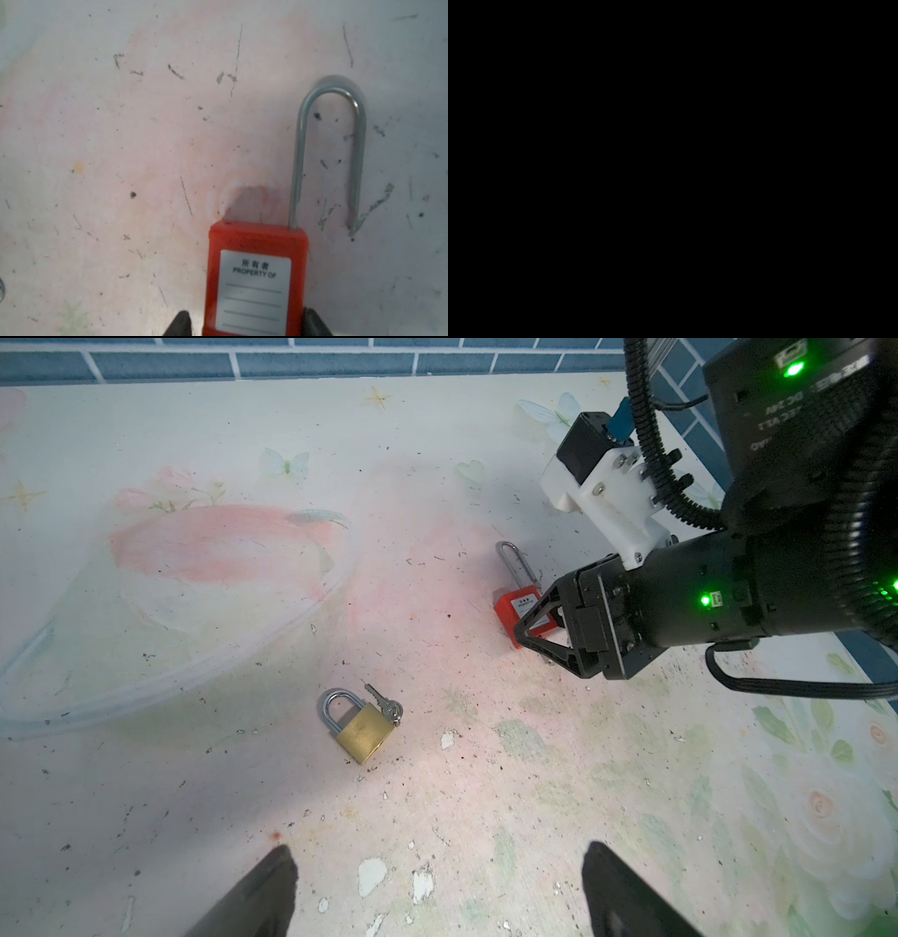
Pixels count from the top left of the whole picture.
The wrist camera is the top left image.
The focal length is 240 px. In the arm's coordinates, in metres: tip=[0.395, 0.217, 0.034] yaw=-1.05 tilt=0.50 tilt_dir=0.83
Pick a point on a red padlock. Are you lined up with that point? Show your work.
Red padlock: at (253, 287)
Going straight down, the gripper lands at: (240, 322)
Offset right in the picture ≈ 0.006 m
Offset up in the picture ≈ 0.015 m
Picture right, in the arm's axes = (cos(yaw), sin(yaw)) = (cos(-1.05), sin(-1.05)) = (0.498, -0.867)
Picture up, in the arm's axes = (-sin(yaw), cos(yaw)) = (0.867, 0.498)
Move = offset right * picture right + offset up * picture up = 0.006 * (0.498, -0.867) + 0.015 * (0.867, 0.498) = (0.016, 0.002) m
New position = tip + move = (0.395, 0.217) + (0.016, 0.002) = (0.411, 0.219) m
Distance to move = sqrt(0.016^2 + 0.002^2) = 0.016 m
Lined up (within 0.02 m)? 0.016 < 0.02, so yes
